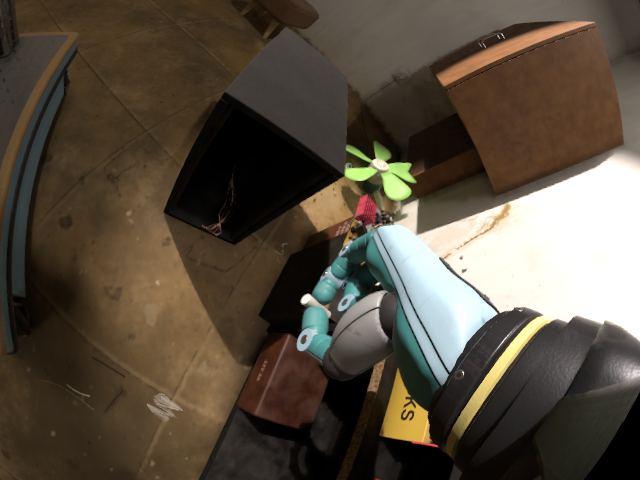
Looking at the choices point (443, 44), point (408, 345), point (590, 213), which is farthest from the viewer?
point (443, 44)

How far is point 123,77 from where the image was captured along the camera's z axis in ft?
1.22

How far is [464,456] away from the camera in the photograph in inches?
1.46

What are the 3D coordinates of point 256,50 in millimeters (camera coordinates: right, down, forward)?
(-271, -808, 780)

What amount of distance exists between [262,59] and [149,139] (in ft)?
1.15

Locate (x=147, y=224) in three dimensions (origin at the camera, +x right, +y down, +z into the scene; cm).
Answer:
(-33.6, -3.0, 38.5)

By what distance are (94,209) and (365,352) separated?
50.2 centimetres

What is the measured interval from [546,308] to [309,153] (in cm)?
58.8

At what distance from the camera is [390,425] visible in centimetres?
22.0

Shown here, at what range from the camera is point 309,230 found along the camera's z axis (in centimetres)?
69.5

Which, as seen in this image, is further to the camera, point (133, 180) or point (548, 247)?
point (548, 247)

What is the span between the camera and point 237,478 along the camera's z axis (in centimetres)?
29.1

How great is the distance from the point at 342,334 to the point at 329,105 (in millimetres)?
339

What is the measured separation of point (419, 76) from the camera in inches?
43.61

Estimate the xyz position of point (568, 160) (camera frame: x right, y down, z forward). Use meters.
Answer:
(0.826, -0.264, 0.461)

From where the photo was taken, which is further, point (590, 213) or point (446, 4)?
point (446, 4)

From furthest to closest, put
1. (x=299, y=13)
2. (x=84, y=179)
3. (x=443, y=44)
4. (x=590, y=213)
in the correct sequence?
(x=443, y=44)
(x=299, y=13)
(x=590, y=213)
(x=84, y=179)

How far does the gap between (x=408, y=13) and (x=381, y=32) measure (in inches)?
8.12

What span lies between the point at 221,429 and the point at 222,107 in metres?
0.55

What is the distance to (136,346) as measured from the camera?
0.31 m

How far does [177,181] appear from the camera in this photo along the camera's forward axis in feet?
1.07

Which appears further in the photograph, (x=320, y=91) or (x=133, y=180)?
(x=133, y=180)

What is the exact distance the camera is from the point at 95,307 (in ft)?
0.90
